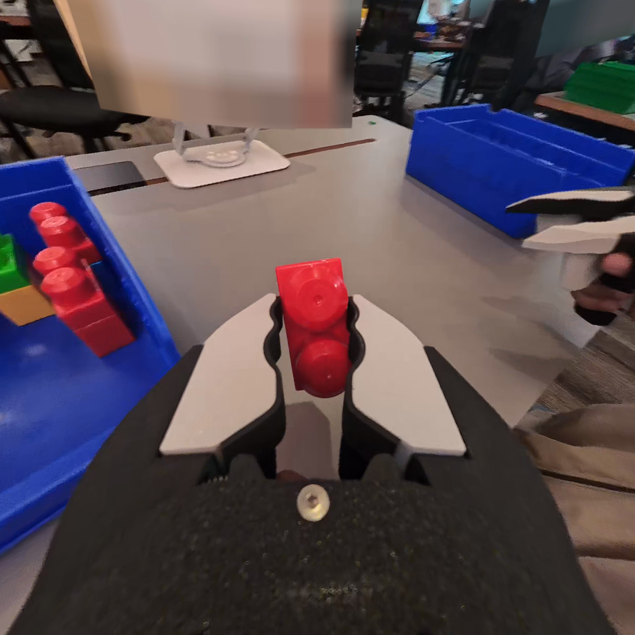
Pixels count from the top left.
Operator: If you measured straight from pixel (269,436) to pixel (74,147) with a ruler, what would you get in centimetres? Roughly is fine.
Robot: 322
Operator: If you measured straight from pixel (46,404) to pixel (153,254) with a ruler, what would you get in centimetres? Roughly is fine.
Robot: 20
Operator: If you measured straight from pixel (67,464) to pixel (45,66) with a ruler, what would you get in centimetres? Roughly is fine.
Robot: 580
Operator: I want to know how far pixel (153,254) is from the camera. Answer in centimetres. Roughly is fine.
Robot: 34
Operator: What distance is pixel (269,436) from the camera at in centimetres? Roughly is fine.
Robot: 7
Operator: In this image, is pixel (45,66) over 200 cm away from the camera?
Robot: yes
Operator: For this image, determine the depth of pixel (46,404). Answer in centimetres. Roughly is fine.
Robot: 21
